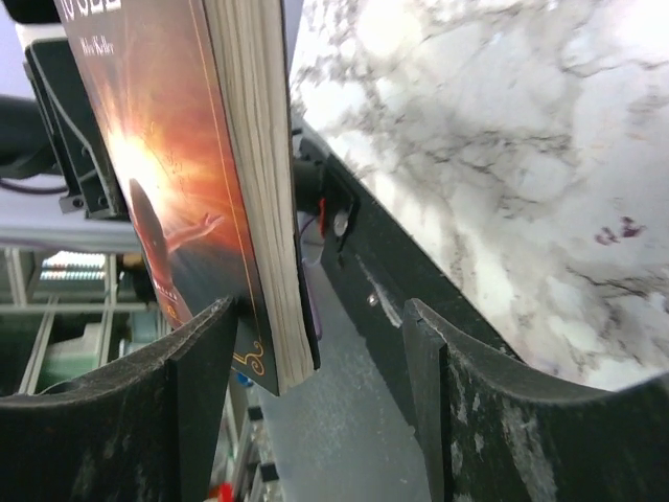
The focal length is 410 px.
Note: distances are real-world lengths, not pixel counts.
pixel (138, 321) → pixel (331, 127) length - 2.514 metres
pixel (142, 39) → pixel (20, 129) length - 0.237 metres
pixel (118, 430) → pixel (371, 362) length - 0.346 metres
